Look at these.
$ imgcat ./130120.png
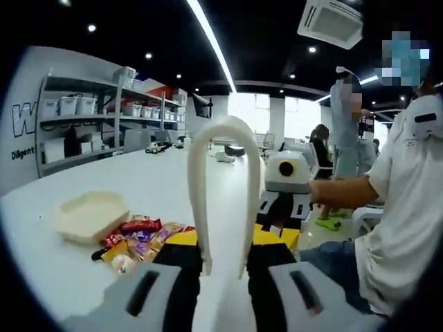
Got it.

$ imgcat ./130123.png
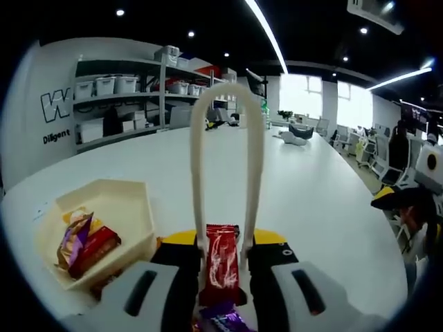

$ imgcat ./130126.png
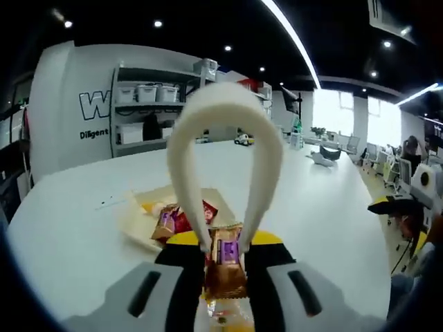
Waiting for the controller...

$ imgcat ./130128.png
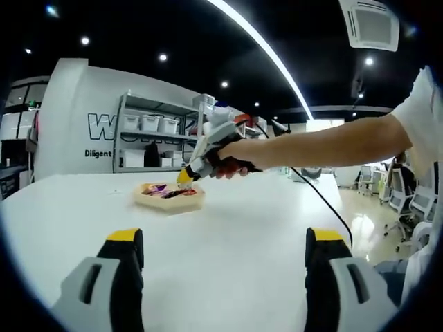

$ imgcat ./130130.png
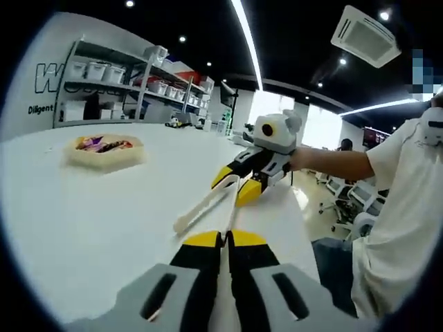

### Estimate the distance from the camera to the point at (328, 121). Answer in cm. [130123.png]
~370.1 centimeters

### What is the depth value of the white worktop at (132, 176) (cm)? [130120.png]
~53.0 centimeters

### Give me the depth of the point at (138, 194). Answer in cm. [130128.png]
~29.9 centimeters

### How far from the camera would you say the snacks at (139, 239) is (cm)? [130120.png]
~19.0 centimeters

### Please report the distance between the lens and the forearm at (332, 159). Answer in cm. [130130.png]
~27.4 centimeters

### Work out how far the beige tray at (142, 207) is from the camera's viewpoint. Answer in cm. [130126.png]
~26.5 centimeters

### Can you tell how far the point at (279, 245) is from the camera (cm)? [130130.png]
~13.5 centimeters

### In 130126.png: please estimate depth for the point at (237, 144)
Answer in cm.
~119.8 centimeters

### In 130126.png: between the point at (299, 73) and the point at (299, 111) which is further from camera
the point at (299, 73)

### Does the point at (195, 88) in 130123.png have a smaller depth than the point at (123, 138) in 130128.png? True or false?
false

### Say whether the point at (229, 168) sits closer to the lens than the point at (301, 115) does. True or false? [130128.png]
true

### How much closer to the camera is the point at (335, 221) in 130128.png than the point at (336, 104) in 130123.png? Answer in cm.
360.2 centimeters

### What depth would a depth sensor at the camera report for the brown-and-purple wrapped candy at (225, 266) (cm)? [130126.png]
~9.0 centimeters

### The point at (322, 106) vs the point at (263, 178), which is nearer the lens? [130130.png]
the point at (263, 178)

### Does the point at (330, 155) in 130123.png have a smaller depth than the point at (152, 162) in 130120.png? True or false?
true

